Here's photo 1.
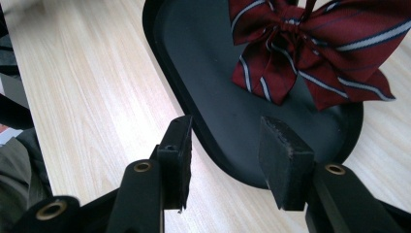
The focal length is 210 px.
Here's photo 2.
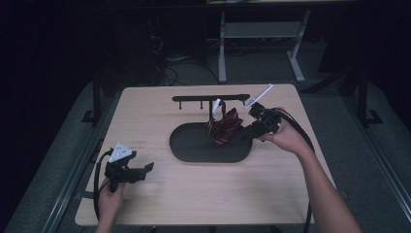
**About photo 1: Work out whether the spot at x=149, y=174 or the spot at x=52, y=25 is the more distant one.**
the spot at x=52, y=25

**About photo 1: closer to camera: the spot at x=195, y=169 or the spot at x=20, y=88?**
the spot at x=195, y=169

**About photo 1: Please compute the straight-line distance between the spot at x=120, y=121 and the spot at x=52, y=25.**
22.1 cm

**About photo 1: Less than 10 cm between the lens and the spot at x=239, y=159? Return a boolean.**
false

